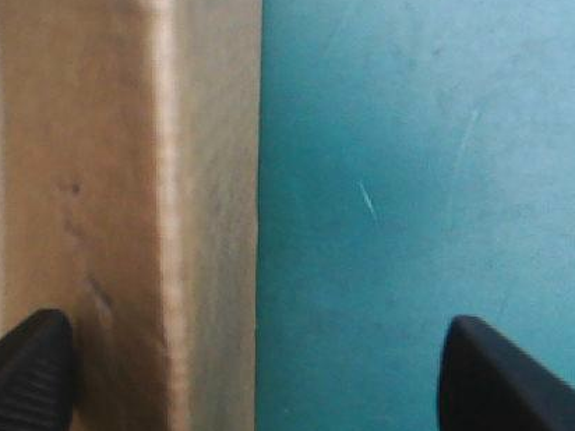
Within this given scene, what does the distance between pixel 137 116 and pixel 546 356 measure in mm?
152

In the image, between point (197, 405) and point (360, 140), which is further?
point (360, 140)

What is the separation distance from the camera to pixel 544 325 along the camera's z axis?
20.0cm

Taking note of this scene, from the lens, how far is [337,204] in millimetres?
193

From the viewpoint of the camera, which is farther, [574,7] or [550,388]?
[574,7]

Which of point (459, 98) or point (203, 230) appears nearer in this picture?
point (203, 230)

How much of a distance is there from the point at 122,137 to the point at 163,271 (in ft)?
0.068

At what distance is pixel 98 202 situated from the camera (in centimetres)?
11.0

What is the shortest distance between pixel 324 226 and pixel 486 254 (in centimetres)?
4.5

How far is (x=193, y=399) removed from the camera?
0.352ft

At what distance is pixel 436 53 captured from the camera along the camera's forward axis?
7.12 inches

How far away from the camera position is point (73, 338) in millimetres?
121

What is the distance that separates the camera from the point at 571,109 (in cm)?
18.3

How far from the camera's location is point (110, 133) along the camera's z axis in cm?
10.2

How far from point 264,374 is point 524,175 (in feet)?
0.306

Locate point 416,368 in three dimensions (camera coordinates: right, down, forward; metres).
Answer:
(0.037, 0.044, 0.205)

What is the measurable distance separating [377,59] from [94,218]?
99 millimetres

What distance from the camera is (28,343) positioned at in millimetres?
102

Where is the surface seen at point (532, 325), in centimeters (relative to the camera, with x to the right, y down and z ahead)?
(6.8, 3.1, 20.0)

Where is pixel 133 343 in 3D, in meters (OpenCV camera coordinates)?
(-0.024, 0.020, 0.108)
